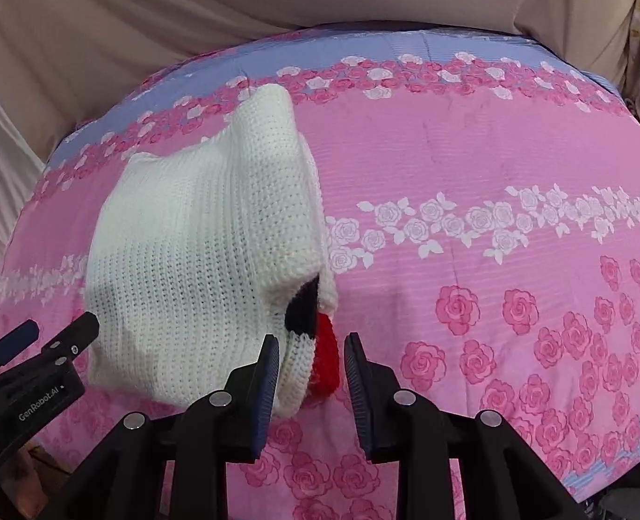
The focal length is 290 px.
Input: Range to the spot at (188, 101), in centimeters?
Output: 40.9 cm
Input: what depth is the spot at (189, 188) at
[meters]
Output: 0.214 m
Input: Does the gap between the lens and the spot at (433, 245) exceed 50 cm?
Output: no
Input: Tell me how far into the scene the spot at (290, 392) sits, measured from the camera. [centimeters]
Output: 15.6 cm
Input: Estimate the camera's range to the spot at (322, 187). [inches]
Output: 10.6 in
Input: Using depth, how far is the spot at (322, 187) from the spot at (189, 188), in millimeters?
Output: 123 mm
